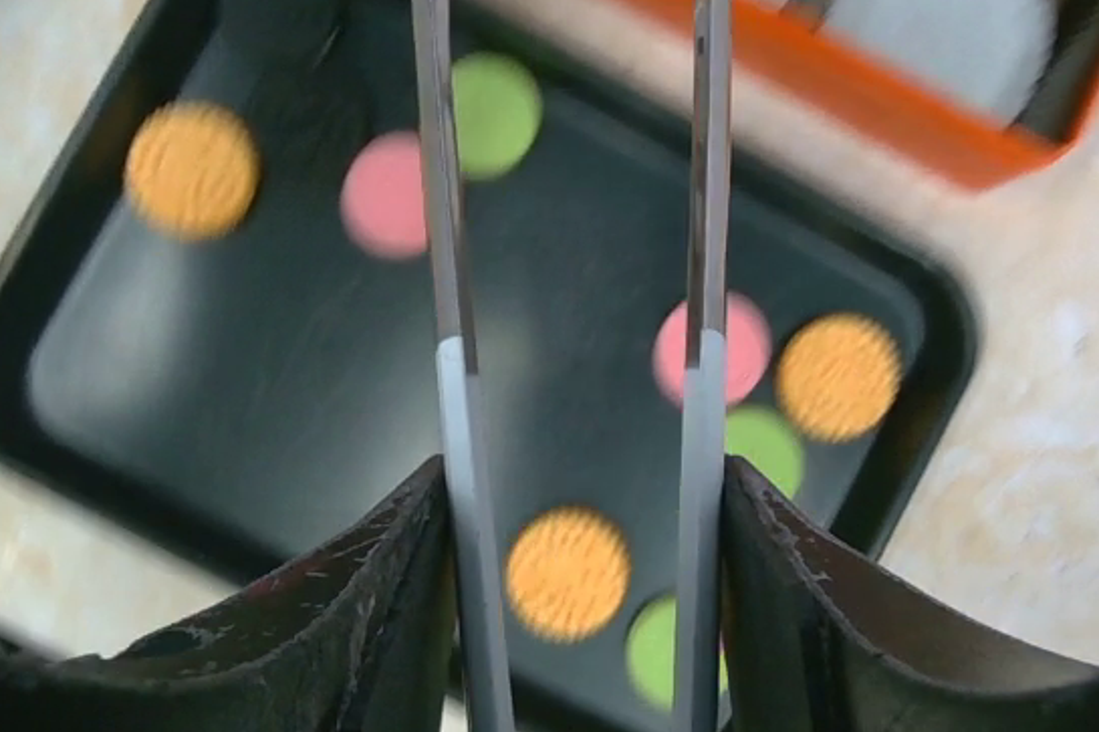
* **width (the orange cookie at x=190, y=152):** 5.0 cm.
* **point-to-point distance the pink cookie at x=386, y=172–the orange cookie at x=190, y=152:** 7.4 cm.
